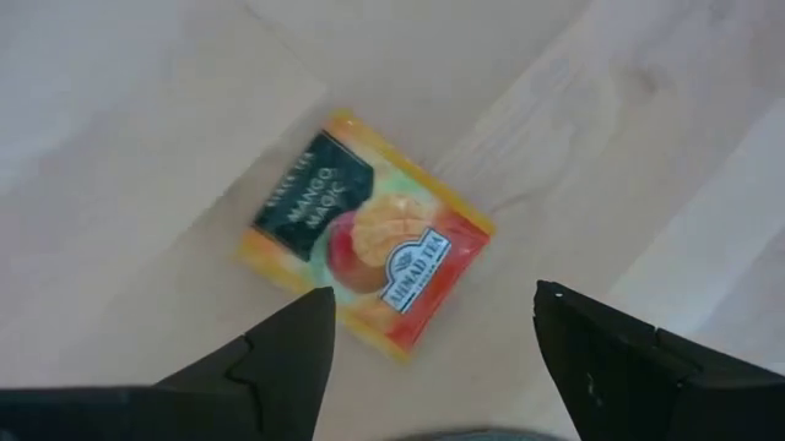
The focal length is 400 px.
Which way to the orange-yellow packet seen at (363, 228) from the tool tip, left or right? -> Left, that's it.
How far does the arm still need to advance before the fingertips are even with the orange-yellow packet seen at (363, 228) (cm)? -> About 4.3 cm.
